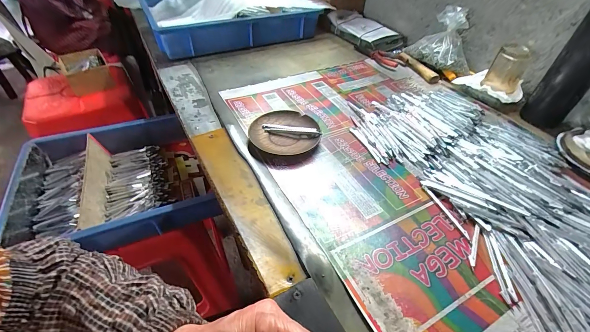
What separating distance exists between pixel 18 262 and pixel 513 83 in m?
0.769

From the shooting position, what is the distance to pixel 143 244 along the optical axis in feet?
1.682

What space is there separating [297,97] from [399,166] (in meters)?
0.244

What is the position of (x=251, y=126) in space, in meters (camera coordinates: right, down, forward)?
(-0.072, -0.066, 0.464)

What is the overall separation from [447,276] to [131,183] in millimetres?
554

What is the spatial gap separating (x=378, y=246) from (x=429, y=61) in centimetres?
49.5

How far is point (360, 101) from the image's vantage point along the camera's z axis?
55.3 centimetres

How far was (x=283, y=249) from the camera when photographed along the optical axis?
0.316 meters

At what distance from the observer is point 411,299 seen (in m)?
0.286

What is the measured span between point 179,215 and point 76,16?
102.3 cm

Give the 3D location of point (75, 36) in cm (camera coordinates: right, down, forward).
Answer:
(-83.8, -49.4, 106.3)

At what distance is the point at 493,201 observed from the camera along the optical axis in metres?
0.360

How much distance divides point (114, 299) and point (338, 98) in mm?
471

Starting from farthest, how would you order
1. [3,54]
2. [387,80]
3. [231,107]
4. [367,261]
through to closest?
[3,54] > [387,80] > [231,107] > [367,261]

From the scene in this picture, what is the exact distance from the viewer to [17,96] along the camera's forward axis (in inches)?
69.26

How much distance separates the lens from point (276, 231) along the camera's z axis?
0.332m

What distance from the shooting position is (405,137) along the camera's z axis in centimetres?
45.7

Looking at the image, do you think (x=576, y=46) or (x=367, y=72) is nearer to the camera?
(x=576, y=46)

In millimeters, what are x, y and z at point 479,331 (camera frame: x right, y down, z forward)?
(177, 159, 267)

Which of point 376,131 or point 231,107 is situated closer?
point 376,131

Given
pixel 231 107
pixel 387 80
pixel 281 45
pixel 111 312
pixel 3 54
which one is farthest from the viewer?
pixel 3 54

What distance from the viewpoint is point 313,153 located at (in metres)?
0.437
